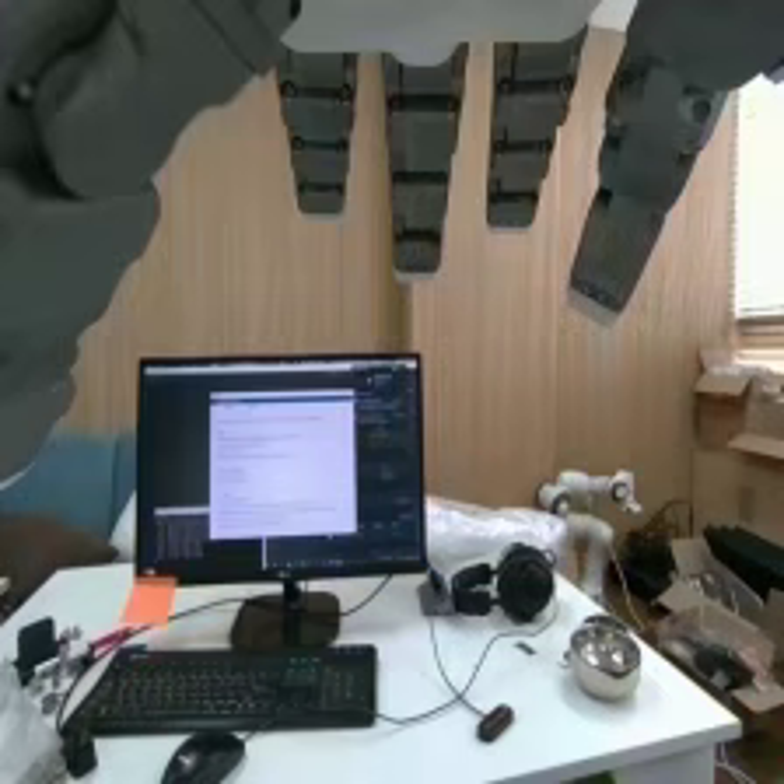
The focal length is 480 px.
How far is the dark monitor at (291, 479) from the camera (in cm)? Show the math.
Real size: about 53.6 cm
Opposite edges: (138, 479), (421, 479)
Size in the image = 421 - 138 = 283 px
Distance from the camera = focal length * real size / size in the image = 480 * 53.6 / 283 = 90.9 cm
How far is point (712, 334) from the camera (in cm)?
322.1
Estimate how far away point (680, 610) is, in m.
2.23
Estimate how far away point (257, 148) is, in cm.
256.0
